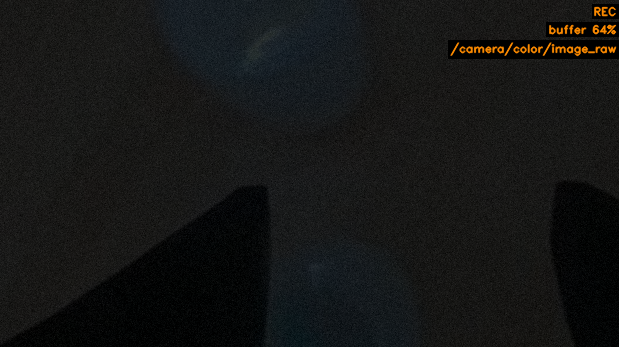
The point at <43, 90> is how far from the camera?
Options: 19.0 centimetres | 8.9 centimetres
19.0 centimetres
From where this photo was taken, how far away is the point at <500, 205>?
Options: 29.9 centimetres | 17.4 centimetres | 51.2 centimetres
17.4 centimetres
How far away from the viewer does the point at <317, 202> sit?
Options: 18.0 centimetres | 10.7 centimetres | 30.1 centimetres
18.0 centimetres
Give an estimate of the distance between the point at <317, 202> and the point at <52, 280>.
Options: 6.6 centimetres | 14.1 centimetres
6.6 centimetres
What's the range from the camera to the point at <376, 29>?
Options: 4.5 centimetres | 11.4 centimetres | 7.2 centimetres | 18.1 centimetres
18.1 centimetres
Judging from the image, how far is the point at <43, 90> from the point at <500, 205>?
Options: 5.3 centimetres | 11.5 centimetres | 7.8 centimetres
11.5 centimetres
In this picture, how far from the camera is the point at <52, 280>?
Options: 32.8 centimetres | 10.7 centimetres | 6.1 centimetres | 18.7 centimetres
18.7 centimetres
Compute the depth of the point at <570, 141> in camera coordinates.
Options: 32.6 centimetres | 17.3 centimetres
17.3 centimetres
